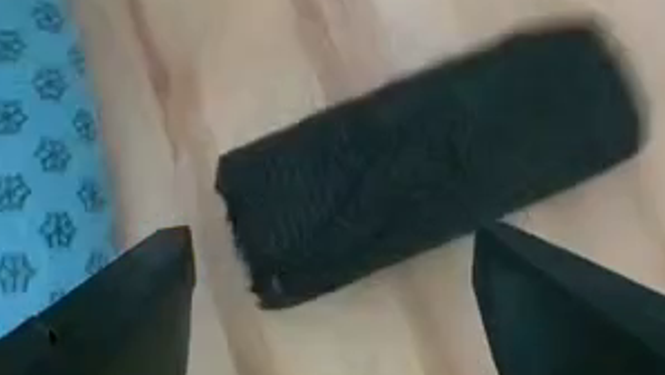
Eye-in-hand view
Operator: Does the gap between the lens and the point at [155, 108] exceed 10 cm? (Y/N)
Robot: Y
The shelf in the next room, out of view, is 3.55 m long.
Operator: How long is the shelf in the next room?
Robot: 3.55 m
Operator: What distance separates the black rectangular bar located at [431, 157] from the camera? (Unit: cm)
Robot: 19.1 cm
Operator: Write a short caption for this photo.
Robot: Gripper above a wooden surface
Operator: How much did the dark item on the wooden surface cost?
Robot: Can't tell from the photo.
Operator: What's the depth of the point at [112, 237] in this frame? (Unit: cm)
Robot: 20.1 cm
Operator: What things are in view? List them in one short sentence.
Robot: There is a black bar-shaped object, a blue patterned item, a light wooden surface and two dark gripper fingers.
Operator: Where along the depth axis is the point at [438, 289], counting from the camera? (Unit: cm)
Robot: 21.6 cm
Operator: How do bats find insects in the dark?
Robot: Many bats use echolocation, making high-pitched calls and listening for the echoes.
